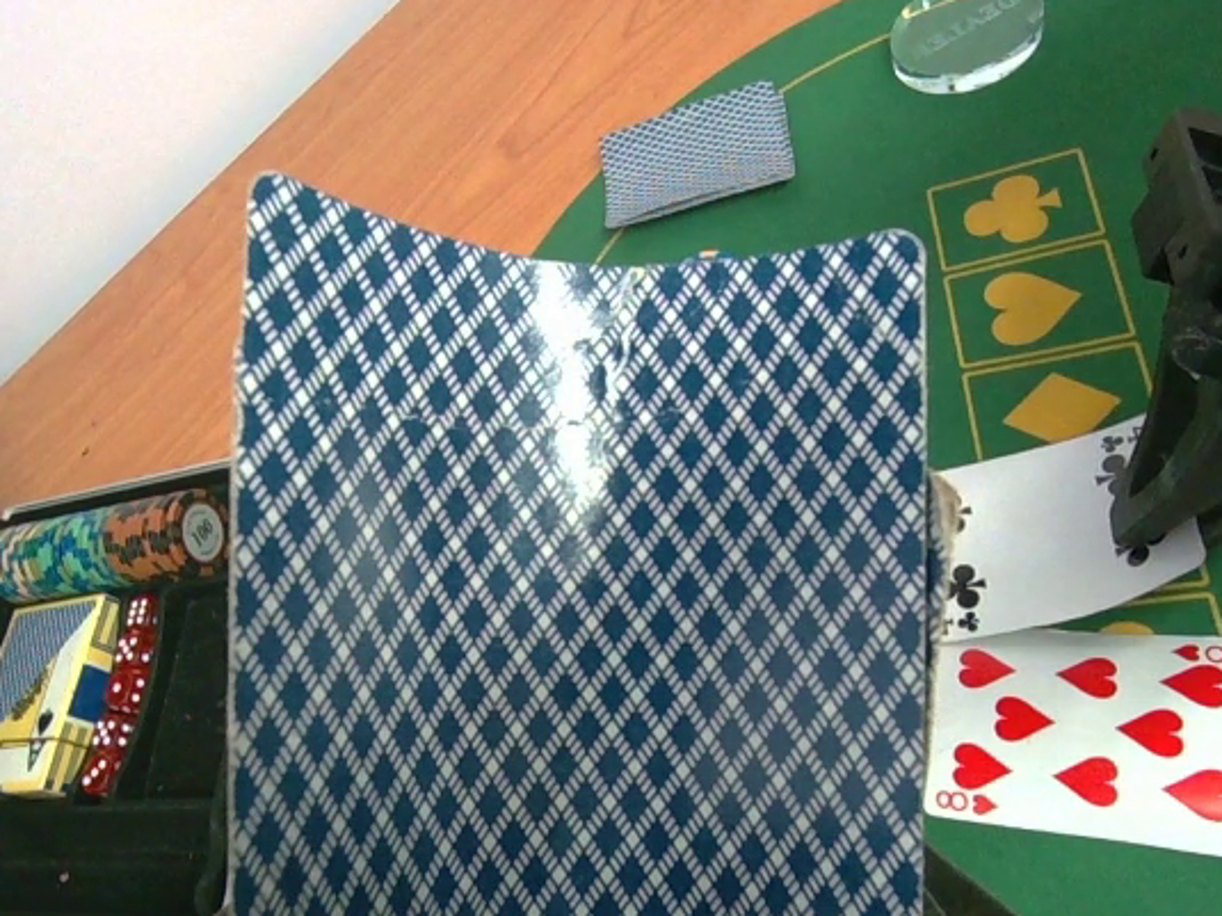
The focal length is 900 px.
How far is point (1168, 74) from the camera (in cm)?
33.3
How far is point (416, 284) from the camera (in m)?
0.072
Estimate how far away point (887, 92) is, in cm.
38.4
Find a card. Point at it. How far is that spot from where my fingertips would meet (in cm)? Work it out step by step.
Where the fingertips would meet: at (608, 866), depth ≈ 9.5 cm
Card: at (1134, 741), depth ≈ 24.3 cm
Forward = object depth - fingertip depth = 24.3 - 9.5 = 14.8 cm
Right of the fingertips ≈ 14.7 cm
Down from the fingertips ≈ 2.0 cm
Total distance = √(forward² + right² + down²) = √(14.8² + 14.7² + 2.0²) = 21.0 cm
